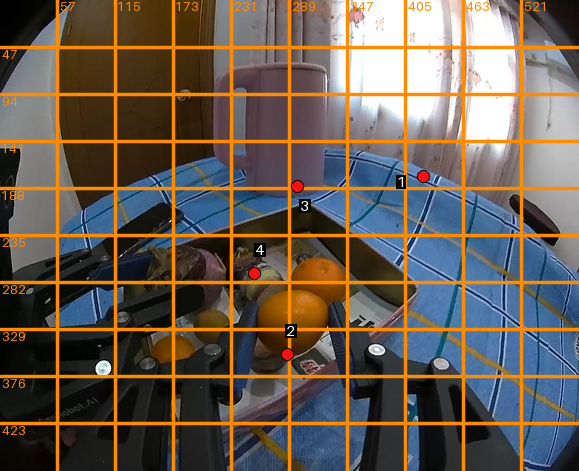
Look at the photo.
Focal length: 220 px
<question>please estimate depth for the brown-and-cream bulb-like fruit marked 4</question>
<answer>171 mm</answer>
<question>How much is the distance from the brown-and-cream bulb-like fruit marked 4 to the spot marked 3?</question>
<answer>213 mm</answer>
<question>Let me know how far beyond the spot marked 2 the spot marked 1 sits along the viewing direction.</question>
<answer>199 mm</answer>
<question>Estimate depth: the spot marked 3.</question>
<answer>343 mm</answer>
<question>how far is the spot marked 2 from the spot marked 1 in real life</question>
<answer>345 mm</answer>
